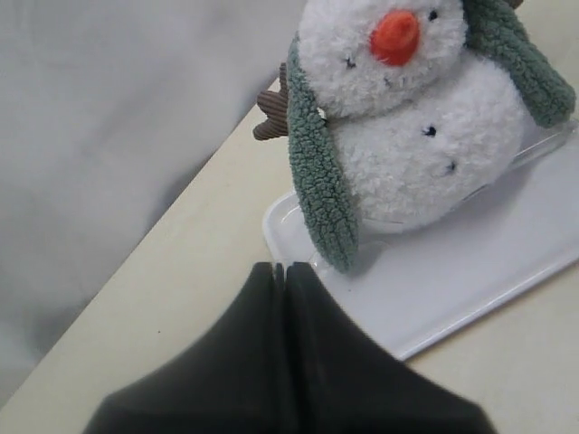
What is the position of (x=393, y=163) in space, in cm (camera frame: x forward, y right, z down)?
(29.7, 7.0, -2.3)

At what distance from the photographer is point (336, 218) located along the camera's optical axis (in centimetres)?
31.6

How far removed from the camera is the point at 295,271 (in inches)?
4.29

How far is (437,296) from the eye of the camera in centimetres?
31.7

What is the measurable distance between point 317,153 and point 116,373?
0.263 metres

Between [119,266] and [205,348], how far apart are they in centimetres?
46.0

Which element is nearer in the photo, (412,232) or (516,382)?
(516,382)

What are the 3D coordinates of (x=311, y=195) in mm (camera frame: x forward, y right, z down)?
(321, 17, -1)

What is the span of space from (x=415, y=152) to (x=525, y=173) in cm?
11.9

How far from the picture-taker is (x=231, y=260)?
0.427 metres

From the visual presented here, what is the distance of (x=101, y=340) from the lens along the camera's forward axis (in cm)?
42.7

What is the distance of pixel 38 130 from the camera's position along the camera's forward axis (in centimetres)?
41.1

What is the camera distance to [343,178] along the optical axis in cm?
31.4

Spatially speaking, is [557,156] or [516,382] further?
[557,156]

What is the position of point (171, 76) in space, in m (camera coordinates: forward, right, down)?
(0.500, -0.130, -0.135)

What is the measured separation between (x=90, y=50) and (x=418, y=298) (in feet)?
1.230

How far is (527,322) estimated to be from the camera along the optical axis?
11.10 inches

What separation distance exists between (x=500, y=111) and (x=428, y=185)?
6.7 cm

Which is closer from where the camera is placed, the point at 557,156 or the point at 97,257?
the point at 557,156

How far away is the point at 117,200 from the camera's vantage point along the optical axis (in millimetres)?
478

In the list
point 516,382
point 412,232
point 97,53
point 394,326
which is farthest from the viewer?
point 97,53

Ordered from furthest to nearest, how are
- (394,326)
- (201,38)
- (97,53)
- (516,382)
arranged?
(201,38) > (97,53) > (394,326) > (516,382)

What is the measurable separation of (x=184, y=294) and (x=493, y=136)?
0.973 feet
